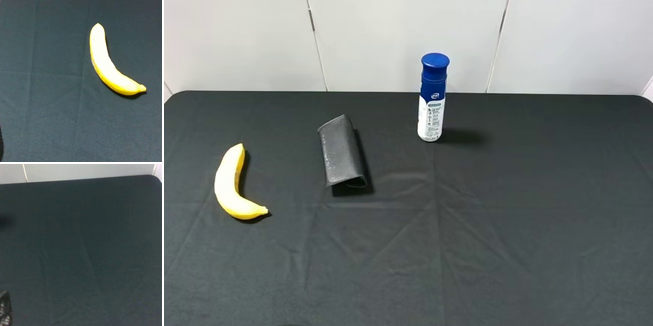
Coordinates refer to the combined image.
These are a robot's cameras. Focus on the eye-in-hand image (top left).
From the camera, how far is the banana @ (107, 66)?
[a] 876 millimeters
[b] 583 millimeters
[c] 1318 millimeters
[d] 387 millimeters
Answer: d
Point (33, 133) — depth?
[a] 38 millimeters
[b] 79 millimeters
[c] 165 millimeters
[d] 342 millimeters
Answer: d
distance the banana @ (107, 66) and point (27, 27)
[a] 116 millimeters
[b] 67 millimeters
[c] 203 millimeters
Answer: c
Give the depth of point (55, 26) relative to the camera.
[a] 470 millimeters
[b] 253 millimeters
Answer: a
